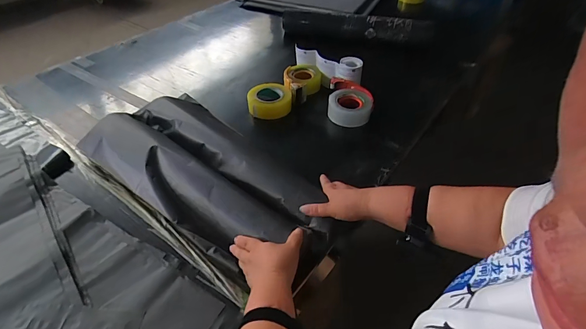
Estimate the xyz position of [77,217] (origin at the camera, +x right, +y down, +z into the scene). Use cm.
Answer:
(-43.7, 10.7, 68.7)

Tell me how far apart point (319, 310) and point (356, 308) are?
111 mm

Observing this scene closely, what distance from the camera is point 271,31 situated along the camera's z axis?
1.307 m

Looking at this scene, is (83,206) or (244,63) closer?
(83,206)

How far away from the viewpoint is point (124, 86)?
41.52 inches

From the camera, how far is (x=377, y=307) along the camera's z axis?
1.025 m

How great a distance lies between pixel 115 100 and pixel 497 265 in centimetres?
106.5

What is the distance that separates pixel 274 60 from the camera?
122.1 cm

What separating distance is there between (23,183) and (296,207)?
619mm

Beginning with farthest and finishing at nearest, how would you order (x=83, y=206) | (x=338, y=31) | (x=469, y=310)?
(x=338, y=31) > (x=83, y=206) > (x=469, y=310)

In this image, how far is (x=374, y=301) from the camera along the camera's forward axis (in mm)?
1032

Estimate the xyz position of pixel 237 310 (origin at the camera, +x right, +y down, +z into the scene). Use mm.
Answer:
(-92, 241, 561)

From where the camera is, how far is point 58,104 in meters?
1.031

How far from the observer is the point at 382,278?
3.452ft

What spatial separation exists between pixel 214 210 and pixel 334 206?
8.78 inches

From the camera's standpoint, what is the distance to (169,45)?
126.6 cm

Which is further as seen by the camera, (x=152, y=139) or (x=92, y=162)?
(x=92, y=162)

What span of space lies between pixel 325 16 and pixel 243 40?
1.054 feet

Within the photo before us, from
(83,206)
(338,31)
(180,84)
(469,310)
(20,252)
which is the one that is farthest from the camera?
(338,31)

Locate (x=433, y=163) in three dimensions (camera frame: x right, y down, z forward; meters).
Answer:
(0.332, -0.002, 0.804)

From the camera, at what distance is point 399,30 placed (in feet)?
3.914

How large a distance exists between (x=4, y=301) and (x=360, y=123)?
0.819 meters

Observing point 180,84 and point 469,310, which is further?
point 180,84
